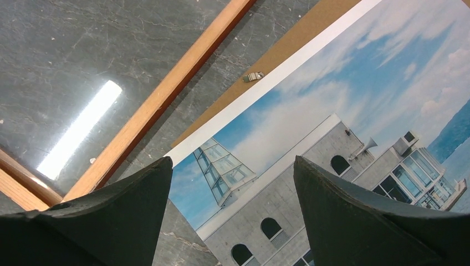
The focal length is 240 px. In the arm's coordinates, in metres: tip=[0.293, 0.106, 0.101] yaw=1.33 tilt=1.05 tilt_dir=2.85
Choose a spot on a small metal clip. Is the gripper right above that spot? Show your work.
Small metal clip: at (255, 76)
Going straight down, the gripper lands at: (226, 166)
Gap right in the picture ≈ 0.030 m
Gap up in the picture ≈ 0.094 m
Picture right, in the arm's axes = (cos(yaw), sin(yaw)) = (cos(1.33), sin(1.33)) = (0.238, 0.971)
Picture up, in the arm's axes = (-sin(yaw), cos(yaw)) = (-0.971, 0.238)
Move = gap right * picture right + gap up * picture up = 0.030 * (0.238, 0.971) + 0.094 * (-0.971, 0.238) = (-0.084, 0.052) m
Goal = tip + move = (0.293, 0.106) + (-0.084, 0.052) = (0.209, 0.158) m
Length of the move = sqrt((-0.084)^2 + 0.052^2) = 0.099 m
Lined up (within 0.02 m)? 0.099 >= 0.02, so no
